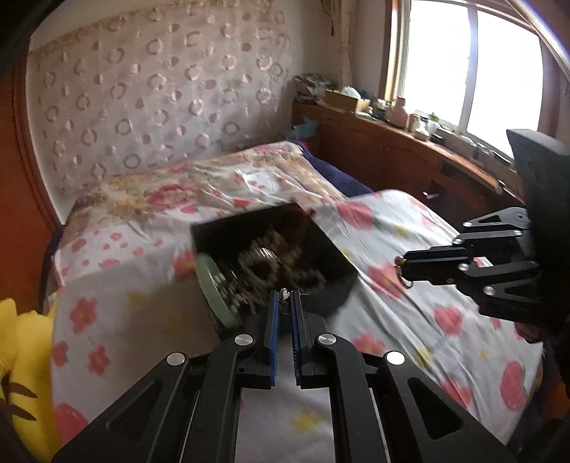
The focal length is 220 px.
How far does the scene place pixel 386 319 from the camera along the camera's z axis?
207 mm

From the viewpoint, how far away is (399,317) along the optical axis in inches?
8.21

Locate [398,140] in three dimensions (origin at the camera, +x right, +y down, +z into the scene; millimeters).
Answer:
(740, -664, 1178)

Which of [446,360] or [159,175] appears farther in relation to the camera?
[159,175]

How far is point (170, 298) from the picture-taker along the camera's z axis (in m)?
0.21

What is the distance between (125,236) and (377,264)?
803 millimetres

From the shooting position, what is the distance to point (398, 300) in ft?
0.74

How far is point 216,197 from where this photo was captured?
807 mm

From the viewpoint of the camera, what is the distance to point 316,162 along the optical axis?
116.3cm

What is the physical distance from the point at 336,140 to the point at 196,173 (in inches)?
46.57

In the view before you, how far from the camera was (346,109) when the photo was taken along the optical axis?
1457 mm

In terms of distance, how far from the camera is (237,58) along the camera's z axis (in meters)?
1.32

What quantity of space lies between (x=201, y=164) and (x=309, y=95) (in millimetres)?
1327

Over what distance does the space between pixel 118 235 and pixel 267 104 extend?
1730 mm

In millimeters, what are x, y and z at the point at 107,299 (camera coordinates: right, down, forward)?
(-217, 70, 197)

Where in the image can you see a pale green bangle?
(210, 285)

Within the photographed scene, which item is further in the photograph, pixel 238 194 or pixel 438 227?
pixel 238 194

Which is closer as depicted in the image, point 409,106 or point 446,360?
point 446,360
